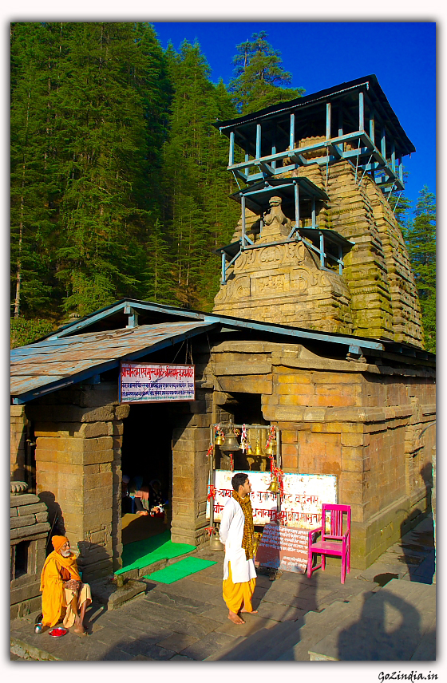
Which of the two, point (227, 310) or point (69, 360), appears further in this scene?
point (227, 310)

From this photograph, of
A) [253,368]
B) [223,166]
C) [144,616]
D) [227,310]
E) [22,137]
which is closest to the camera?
[144,616]

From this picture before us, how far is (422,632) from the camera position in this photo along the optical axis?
4.64m

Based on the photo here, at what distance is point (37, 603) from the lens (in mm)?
6695

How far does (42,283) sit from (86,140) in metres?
8.05

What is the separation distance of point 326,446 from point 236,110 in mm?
40193

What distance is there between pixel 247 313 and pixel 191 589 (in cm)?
1283

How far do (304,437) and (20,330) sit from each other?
17.1 m

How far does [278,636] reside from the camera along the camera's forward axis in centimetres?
580

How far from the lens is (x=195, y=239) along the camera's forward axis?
113 feet

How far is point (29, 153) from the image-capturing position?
24.3 metres

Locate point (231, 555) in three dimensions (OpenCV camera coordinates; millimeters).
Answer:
(96, 2723, 6098)

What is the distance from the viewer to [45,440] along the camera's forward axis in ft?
26.1

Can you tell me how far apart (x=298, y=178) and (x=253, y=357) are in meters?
11.0

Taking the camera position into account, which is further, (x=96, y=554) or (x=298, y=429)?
(x=298, y=429)

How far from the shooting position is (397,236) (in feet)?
73.7

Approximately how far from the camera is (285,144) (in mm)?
24094

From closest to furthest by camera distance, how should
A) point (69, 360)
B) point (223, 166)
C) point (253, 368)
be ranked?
point (69, 360)
point (253, 368)
point (223, 166)

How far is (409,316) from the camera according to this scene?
21266 millimetres

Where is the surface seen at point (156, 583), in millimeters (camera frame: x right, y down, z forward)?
(-1100, 3951, 7828)

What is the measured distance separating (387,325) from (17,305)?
55.0 ft

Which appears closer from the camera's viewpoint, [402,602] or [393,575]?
[402,602]

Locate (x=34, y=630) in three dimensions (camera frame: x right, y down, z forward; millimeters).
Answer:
(-2386, 3657, 6066)
